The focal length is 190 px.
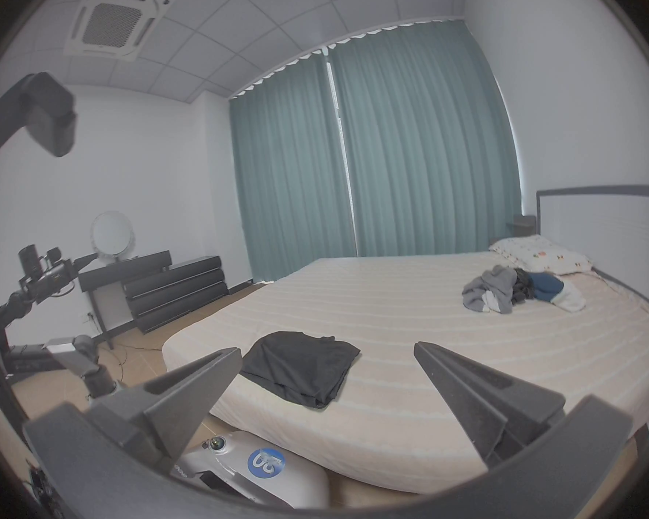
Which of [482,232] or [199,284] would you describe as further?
[199,284]

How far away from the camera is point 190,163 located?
212.2 centimetres

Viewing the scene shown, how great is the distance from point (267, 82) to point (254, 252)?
2.373 meters

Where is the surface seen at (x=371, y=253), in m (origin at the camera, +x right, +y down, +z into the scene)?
(0.484, -0.061, 1.932)

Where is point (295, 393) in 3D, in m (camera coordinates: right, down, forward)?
(-0.065, 0.303, 0.375)

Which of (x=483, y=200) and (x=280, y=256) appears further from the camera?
(x=280, y=256)

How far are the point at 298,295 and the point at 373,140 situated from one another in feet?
5.254

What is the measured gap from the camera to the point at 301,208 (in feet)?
7.002

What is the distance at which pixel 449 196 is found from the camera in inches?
58.61

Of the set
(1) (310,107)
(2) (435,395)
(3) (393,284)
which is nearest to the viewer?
(2) (435,395)

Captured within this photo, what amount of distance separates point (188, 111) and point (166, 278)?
2.400 metres

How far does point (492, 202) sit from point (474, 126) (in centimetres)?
71.7

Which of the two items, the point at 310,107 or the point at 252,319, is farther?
the point at 310,107

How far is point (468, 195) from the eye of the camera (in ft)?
4.639

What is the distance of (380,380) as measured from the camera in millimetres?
389

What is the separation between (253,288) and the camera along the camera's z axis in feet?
8.393

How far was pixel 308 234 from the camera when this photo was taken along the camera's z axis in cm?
218.0

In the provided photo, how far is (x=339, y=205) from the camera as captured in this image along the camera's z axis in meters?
1.935

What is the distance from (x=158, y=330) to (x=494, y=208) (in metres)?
3.474

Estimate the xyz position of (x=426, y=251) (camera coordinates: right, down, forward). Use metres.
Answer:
(0.980, -0.072, 1.702)

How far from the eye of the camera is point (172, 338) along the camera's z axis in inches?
24.72

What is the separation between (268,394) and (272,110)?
2.750 m

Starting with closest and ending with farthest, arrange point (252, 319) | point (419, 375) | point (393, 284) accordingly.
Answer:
point (419, 375) → point (252, 319) → point (393, 284)
